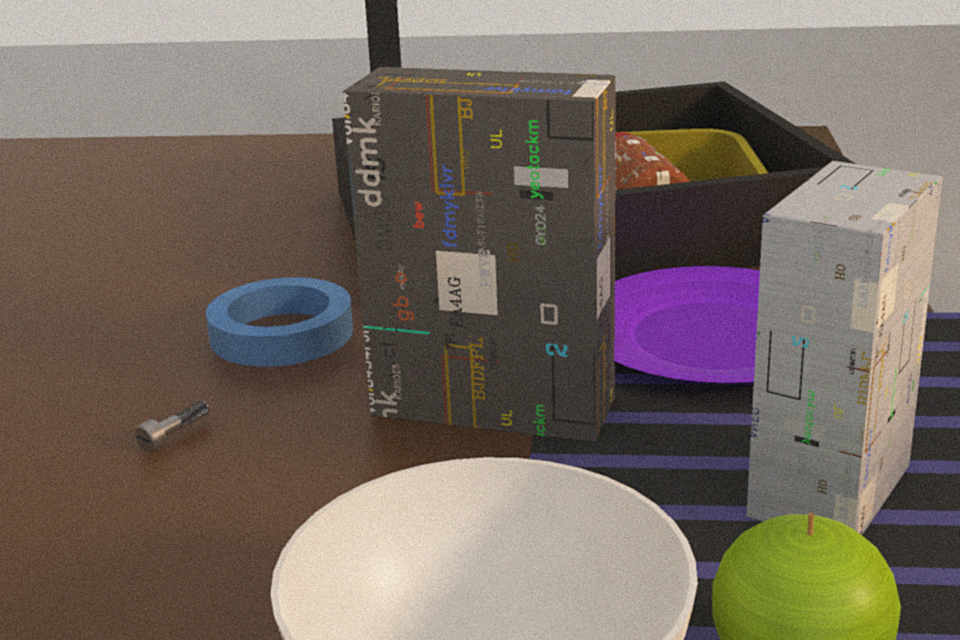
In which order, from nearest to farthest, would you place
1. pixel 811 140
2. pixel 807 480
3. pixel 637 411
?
pixel 807 480
pixel 637 411
pixel 811 140

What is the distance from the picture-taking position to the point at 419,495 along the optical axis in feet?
2.085

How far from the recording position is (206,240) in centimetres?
115.1

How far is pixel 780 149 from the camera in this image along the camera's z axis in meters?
1.150

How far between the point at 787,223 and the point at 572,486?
169 millimetres

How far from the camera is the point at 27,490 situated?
772mm

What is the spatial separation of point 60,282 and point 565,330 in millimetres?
509

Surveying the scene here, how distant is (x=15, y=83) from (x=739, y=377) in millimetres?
4387

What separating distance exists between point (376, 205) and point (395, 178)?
2.3 cm

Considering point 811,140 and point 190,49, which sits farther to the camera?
point 190,49

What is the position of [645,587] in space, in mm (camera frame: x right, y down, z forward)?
(77, 125, 594)

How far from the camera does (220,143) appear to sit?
143.1 centimetres

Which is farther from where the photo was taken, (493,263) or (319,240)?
(319,240)

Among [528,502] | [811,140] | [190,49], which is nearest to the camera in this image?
[528,502]

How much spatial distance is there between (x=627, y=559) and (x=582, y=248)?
20.7cm

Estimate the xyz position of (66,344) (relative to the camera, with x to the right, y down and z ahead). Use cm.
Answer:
(-31.2, 1.8, 96.1)

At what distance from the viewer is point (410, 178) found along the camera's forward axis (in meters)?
0.758

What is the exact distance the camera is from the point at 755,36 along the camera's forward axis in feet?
16.070

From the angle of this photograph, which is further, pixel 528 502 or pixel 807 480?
pixel 807 480

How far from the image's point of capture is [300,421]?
837mm

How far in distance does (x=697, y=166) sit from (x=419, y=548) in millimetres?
677

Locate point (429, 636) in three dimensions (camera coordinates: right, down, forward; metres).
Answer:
(-0.025, 0.154, 0.620)

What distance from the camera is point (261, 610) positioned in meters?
0.656
